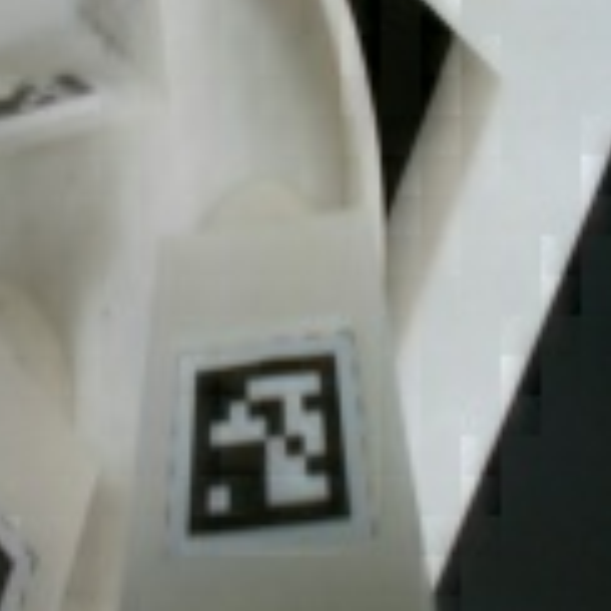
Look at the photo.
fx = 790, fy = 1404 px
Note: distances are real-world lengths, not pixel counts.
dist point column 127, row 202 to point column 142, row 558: 8.3 centimetres
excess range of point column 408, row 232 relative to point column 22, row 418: 2.2 centimetres
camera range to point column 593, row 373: 18.1 centimetres
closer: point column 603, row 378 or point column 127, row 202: point column 127, row 202
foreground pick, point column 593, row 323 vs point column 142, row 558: point column 142, row 558
